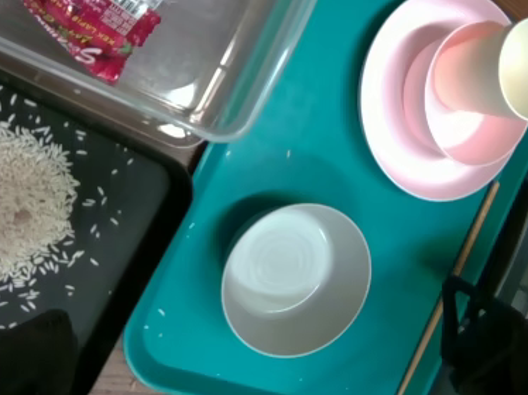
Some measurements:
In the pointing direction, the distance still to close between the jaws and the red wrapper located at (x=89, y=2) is 205mm.
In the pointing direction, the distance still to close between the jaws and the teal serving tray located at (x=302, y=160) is 275mm.
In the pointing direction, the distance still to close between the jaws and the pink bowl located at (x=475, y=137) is 312mm.
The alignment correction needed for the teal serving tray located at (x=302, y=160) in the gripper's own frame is 5mm to the right and 85mm down.
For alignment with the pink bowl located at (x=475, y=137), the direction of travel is right.
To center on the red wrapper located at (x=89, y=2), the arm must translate left.
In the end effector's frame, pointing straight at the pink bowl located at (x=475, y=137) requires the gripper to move down.
